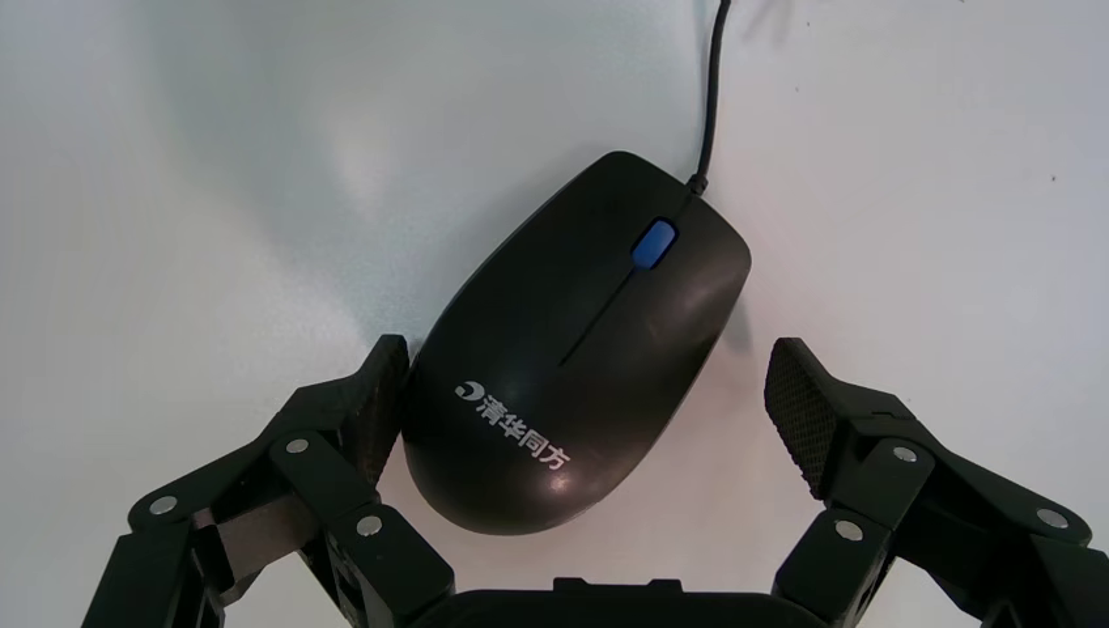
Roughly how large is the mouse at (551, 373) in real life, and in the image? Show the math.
Actual size ≈ 10.0 cm
Opposite edges: (438, 510), (699, 196)
Size in the image = √((699 - 438)² + (510 - 196)²) = 408 px
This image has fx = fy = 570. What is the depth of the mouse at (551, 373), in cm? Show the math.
Depth = focal length × actual size / size in the image = 570 × 10.0 / 408 = 14.0 cm
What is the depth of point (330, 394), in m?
0.117
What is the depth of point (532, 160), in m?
0.162
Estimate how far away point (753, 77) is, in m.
0.169
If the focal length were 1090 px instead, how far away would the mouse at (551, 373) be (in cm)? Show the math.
Depth = focal length × actual size / size in the image = 1090 × 10.0 / 408 = 26.7 cm
